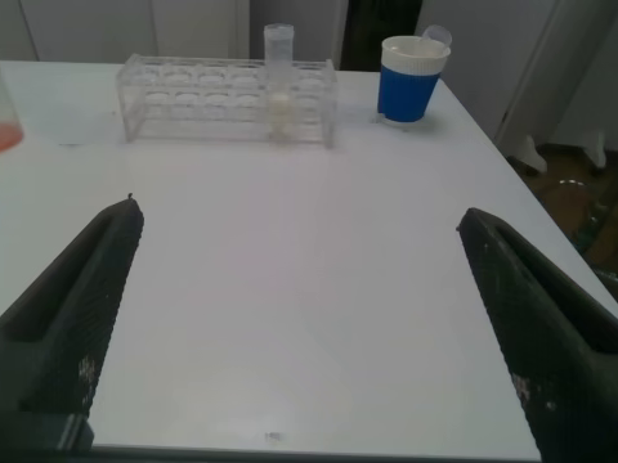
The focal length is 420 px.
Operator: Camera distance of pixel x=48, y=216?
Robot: It's roughly 354 mm from the lens.
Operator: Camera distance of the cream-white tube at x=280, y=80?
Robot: It's roughly 460 mm from the lens.
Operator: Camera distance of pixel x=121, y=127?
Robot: It's roughly 486 mm from the lens.
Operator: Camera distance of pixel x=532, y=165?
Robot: It's roughly 1811 mm from the lens.
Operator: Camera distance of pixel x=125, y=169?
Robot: It's roughly 421 mm from the lens.
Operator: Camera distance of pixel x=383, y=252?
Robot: It's roughly 359 mm from the lens.
